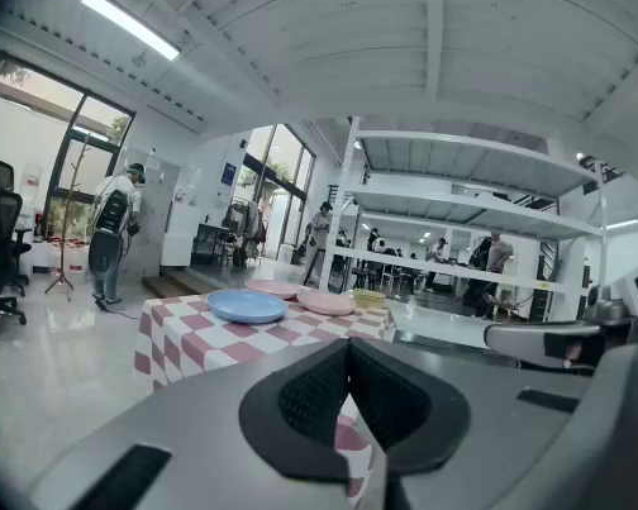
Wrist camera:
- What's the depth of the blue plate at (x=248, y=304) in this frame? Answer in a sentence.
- Looking through the camera, the blue plate at (x=248, y=304) is about 0.63 meters away.
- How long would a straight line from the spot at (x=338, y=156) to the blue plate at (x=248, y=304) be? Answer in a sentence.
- A straight line from the spot at (x=338, y=156) to the blue plate at (x=248, y=304) would be 7.64 meters long.
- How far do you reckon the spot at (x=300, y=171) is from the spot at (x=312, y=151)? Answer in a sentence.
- distance from the spot at (x=300, y=171) to the spot at (x=312, y=151) is roughly 1.00 meters
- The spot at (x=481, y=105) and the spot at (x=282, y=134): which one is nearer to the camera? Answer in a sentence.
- Of the spot at (x=282, y=134) and the spot at (x=481, y=105), the one nearer the lens is the spot at (x=481, y=105).
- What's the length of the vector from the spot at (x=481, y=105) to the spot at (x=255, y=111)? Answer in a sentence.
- Measured in 3D, the distance from the spot at (x=481, y=105) to the spot at (x=255, y=111) is 2.92 meters.
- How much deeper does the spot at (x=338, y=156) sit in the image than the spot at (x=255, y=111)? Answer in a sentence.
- The extra depth of the spot at (x=338, y=156) over the spot at (x=255, y=111) is 4.61 meters.
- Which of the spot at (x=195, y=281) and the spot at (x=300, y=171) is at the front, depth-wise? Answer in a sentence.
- Of the spot at (x=195, y=281) and the spot at (x=300, y=171), the shallower in depth is the spot at (x=195, y=281).
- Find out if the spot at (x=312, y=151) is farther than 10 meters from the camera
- no
